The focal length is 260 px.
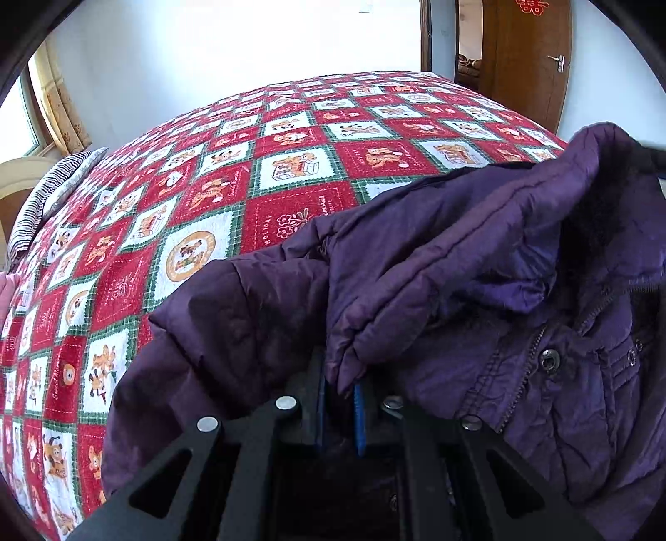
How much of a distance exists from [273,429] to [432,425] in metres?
0.04

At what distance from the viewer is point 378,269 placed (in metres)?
0.11

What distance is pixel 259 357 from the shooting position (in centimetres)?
10.9

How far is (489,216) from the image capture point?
8.8 cm

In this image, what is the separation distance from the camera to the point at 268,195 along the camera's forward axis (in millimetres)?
217

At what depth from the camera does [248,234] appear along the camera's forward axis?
0.19m

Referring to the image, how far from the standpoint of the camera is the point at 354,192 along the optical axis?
208mm

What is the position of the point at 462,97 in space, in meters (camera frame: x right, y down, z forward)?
(0.305, -0.451, 0.430)

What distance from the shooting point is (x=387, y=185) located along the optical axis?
21.1 centimetres

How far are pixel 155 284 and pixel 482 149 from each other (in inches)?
15.72

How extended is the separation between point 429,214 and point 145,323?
20.8 cm

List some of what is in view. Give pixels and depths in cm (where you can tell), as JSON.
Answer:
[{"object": "striped pillow", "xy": [33, 205]}, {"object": "dark purple padded jacket", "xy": [458, 266], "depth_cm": 8.5}]

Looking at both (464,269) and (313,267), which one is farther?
(313,267)

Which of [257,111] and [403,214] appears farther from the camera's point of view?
[257,111]

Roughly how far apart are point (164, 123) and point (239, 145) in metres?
0.81

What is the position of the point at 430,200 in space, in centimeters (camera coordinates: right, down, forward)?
(4.7, -4.2, 11.5)

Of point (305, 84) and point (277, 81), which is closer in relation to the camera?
point (305, 84)

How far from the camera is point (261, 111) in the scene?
44.3cm
